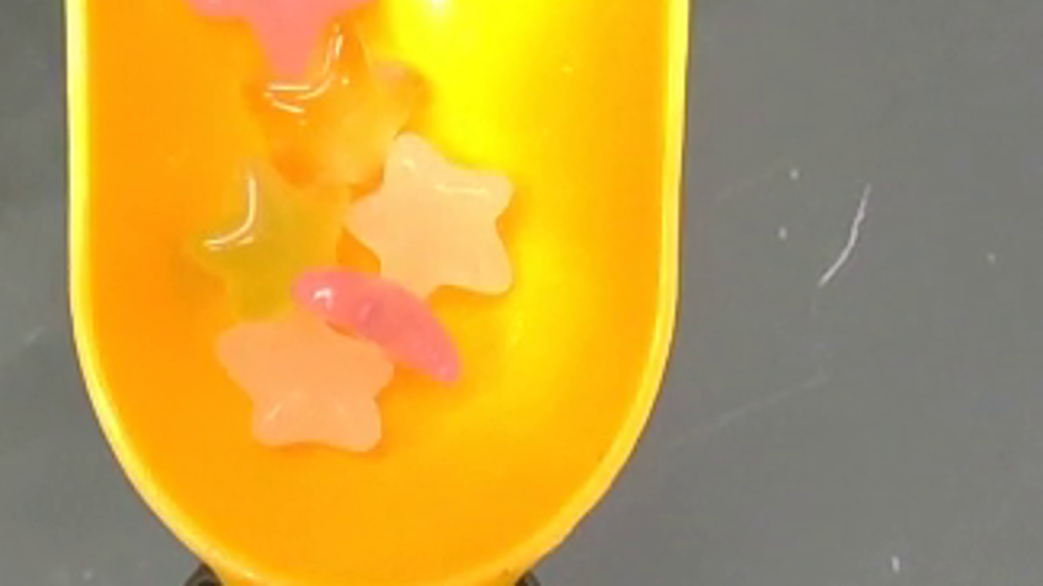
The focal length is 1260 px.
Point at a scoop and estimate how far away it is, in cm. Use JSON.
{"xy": [567, 4], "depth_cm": 11.8}
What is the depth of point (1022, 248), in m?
0.468
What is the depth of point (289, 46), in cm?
11.8
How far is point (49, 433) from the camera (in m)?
0.361
